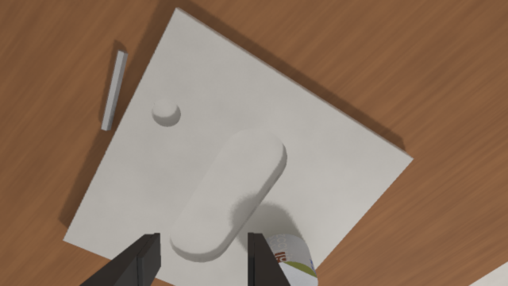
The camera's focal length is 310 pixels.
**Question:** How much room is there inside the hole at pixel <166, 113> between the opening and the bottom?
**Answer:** ~5 mm

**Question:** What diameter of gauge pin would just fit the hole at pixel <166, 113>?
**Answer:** ~18 mm

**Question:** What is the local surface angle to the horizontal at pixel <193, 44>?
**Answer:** ~0°

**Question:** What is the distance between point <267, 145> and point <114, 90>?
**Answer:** ~99 mm

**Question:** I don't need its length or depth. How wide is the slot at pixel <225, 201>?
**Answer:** ~43 mm

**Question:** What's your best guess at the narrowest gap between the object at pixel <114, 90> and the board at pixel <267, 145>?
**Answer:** ~4 mm

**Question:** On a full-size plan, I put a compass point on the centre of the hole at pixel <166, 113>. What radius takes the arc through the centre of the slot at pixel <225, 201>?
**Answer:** ~72 mm

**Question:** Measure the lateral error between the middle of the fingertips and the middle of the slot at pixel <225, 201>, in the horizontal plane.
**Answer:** ~33 mm

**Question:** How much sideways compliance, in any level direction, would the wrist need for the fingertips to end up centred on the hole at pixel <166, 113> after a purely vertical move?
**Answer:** ~43 mm

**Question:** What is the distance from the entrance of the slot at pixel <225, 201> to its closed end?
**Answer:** ~5 mm

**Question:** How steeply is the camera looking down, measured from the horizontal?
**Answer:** ~67°

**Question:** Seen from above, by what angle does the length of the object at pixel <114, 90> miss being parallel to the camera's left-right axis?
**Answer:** ~69°

